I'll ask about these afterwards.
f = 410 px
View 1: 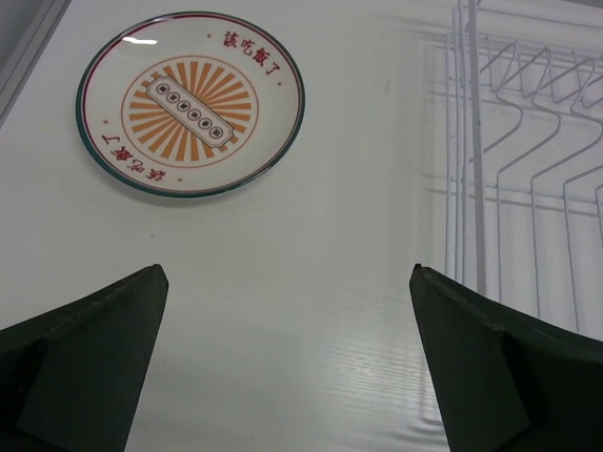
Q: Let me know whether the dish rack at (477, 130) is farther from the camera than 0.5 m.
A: no
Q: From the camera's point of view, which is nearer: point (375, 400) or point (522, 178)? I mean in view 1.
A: point (375, 400)
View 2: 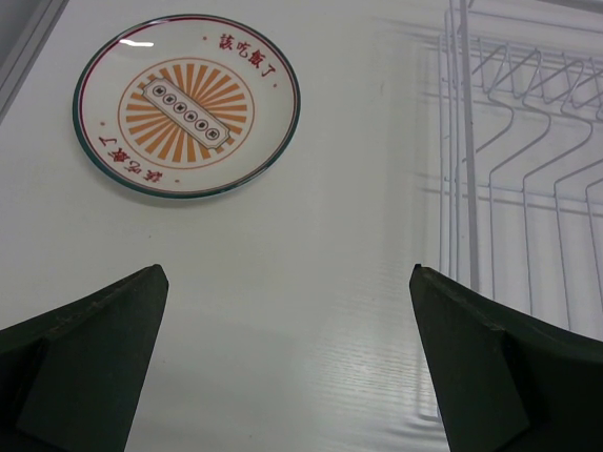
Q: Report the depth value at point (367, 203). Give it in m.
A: 0.374
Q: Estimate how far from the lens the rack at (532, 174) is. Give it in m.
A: 0.399
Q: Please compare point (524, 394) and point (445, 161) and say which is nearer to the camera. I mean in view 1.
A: point (524, 394)
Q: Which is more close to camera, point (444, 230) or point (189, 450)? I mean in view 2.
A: point (189, 450)
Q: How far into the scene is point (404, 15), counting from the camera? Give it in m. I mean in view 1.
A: 0.461
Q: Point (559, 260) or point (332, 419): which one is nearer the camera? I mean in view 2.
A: point (332, 419)
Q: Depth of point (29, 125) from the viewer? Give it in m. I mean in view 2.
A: 0.381
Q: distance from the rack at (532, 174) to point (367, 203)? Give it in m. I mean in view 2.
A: 0.172
